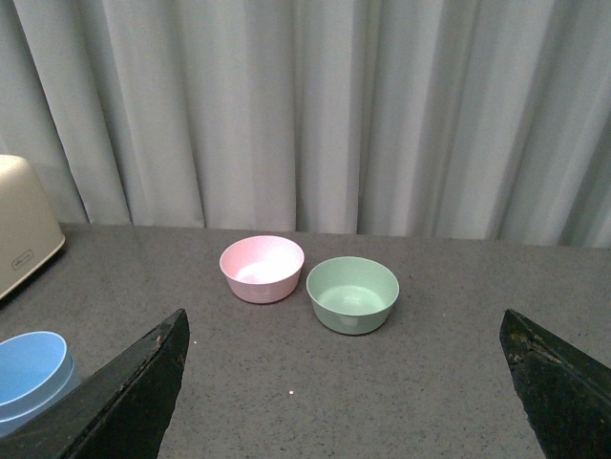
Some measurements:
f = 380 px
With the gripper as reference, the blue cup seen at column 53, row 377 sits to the left.
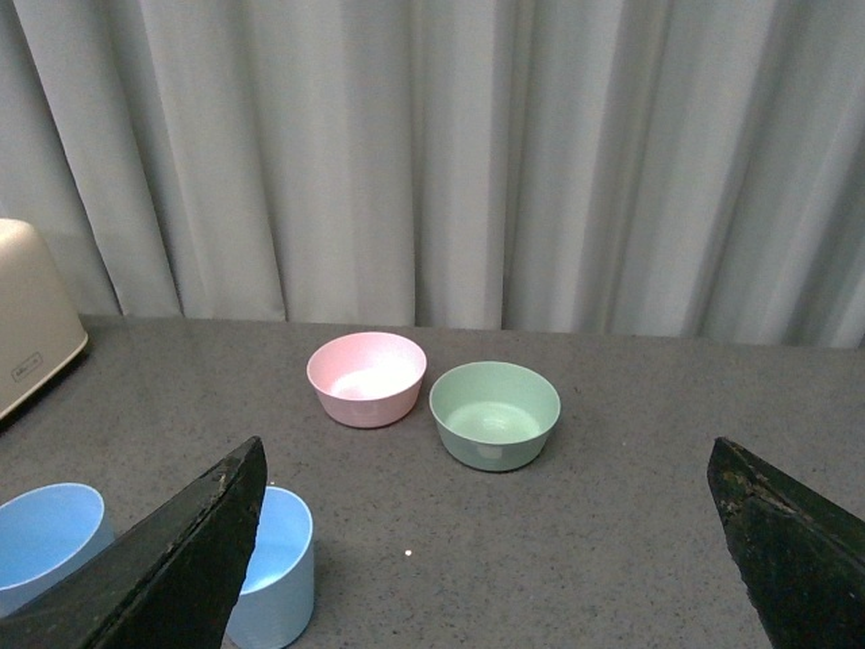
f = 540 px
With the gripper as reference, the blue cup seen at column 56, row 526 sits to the left.
